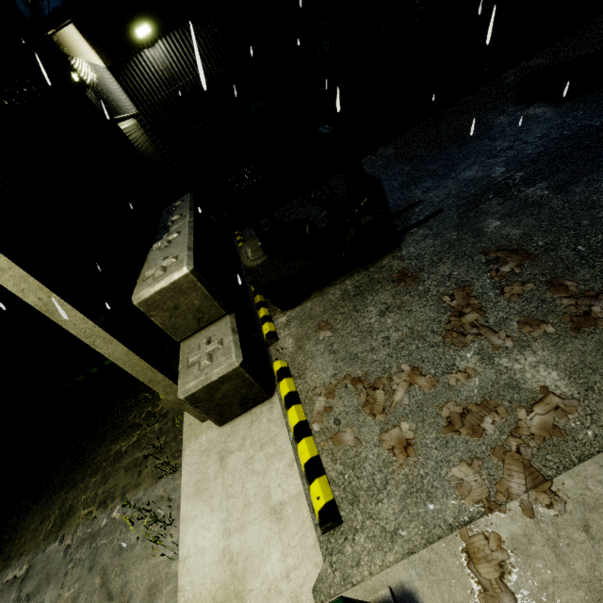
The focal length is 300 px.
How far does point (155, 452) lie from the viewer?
5277 mm

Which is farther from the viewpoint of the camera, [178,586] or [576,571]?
[178,586]

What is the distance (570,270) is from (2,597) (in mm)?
9172

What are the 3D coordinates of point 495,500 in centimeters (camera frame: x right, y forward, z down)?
(163, 254, 168)

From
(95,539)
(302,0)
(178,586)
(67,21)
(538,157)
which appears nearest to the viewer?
(178,586)

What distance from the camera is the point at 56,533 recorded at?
4.96 m

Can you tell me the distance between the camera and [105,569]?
13.4 ft

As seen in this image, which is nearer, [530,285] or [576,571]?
[576,571]

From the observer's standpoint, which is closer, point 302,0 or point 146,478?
point 146,478

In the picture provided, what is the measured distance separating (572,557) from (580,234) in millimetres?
3715

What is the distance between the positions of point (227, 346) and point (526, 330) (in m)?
3.62

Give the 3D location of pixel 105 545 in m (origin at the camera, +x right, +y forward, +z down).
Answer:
(-2.85, 4.38, 3.54)

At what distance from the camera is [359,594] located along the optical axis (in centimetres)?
239

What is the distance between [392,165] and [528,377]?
20.9 ft

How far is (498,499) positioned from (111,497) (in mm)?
5610

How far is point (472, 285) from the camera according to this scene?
414cm

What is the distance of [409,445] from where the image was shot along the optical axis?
3.11 m

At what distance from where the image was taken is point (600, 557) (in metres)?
2.01

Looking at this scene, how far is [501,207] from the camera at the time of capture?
495cm

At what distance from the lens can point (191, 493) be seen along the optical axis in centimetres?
391

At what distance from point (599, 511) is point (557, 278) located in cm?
254

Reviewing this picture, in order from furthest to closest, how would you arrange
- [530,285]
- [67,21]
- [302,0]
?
1. [302,0]
2. [67,21]
3. [530,285]

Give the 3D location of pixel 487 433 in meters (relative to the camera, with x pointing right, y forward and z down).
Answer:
(1.78, 2.88, 1.27)
